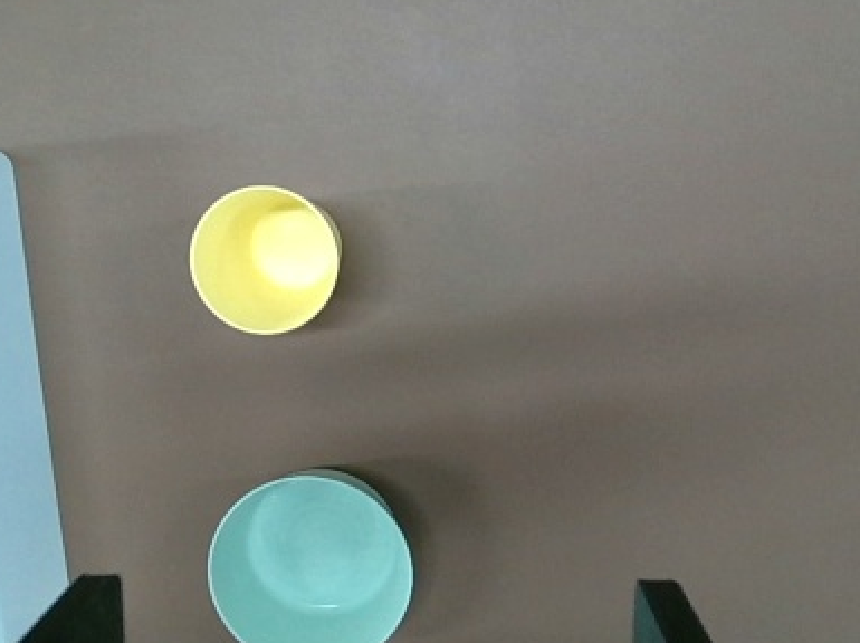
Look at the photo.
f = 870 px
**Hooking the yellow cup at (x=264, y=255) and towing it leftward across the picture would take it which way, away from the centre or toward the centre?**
away from the centre

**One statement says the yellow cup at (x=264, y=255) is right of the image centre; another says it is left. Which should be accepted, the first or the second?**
the second

